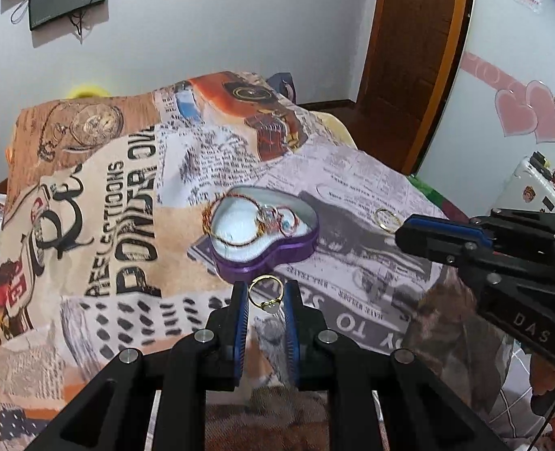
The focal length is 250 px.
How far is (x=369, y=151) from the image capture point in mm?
1603

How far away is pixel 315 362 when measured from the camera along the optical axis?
0.233ft

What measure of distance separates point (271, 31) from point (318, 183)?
1486mm

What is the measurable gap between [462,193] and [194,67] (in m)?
1.575

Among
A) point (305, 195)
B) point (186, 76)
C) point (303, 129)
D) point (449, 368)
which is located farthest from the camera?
point (186, 76)

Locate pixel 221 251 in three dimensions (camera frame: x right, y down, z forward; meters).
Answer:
(-0.045, 0.021, 0.199)

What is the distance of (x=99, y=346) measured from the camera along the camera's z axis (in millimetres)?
121

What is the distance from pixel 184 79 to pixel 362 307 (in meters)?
1.454

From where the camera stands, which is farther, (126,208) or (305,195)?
(305,195)

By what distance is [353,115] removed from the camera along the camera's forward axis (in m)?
2.007

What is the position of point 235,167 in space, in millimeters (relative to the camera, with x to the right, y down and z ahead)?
(-56, -78, 327)

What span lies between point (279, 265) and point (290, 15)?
1706 millimetres

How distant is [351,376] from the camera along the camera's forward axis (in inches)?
2.35

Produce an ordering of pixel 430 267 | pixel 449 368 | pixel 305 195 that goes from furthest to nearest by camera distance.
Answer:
pixel 305 195 → pixel 430 267 → pixel 449 368

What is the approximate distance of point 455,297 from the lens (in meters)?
0.193

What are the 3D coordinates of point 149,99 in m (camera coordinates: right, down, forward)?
(-0.376, -0.374, 0.600)

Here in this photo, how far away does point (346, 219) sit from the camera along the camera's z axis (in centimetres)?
27.0

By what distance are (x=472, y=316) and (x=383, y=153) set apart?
1.667 metres

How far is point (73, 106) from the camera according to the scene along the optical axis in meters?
0.385

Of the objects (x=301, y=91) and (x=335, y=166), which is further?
(x=301, y=91)

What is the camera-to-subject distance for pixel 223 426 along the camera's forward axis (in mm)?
102

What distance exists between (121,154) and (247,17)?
4.514 feet
